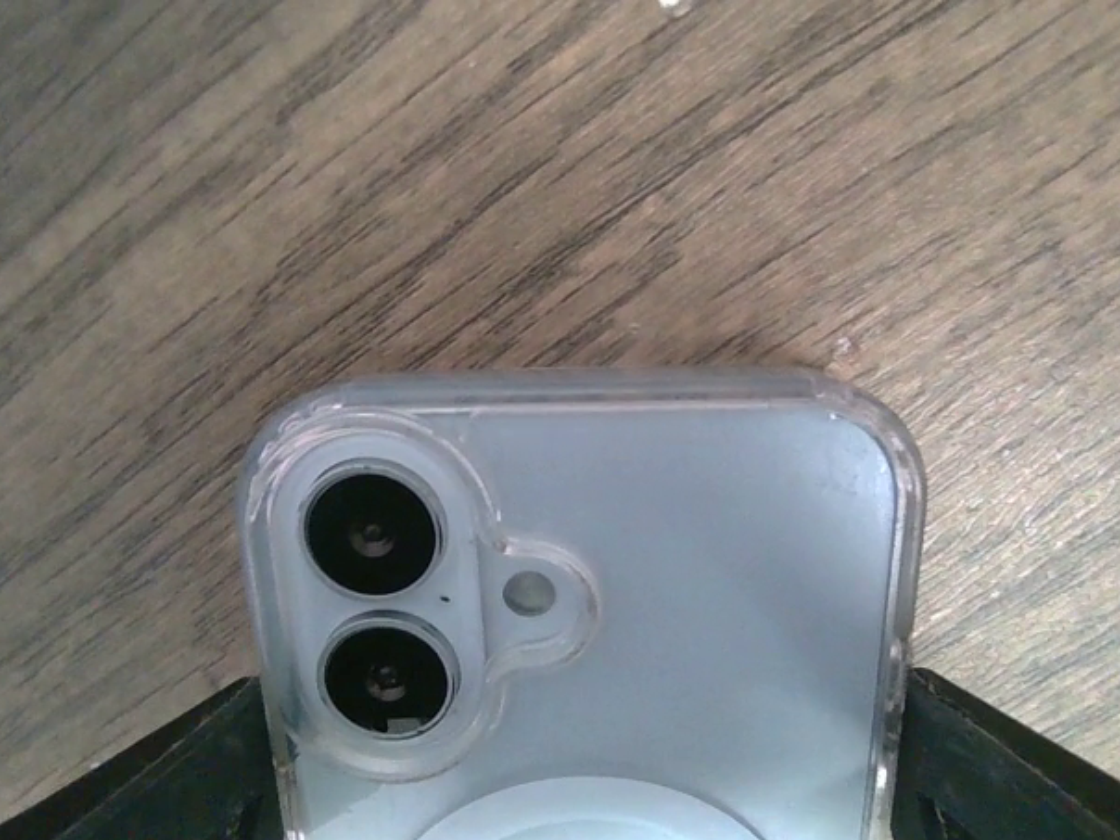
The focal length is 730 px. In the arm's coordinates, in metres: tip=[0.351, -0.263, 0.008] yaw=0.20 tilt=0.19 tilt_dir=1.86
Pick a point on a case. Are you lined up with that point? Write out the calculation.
Case: at (687, 727)
Spot straight below the gripper: (585, 716)
Error right in the picture ~ 0.011 m
Error up in the picture ~ 0.006 m
Picture right, in the arm's axes = (cos(yaw), sin(yaw)) = (cos(0.20), sin(0.20)) = (0.980, 0.199)
Picture up, in the arm's axes = (-sin(yaw), cos(yaw)) = (-0.199, 0.980)
Move = error right * picture right + error up * picture up = 0.011 * (0.980, 0.199) + 0.006 * (-0.199, 0.980) = (0.010, 0.008) m
Goal = tip + move = (0.351, -0.263) + (0.010, 0.008) = (0.361, -0.255) m
Length of the move = sqrt(0.010**2 + 0.008**2) = 0.013 m
Lined up (within 0.02 m)? 0.013 < 0.02, so yes
